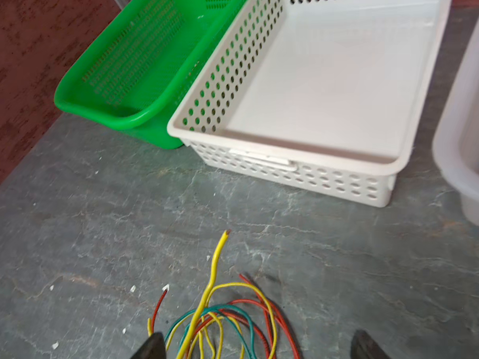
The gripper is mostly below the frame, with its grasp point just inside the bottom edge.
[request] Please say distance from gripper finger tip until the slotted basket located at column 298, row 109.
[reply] I estimate 32.0 centimeters.
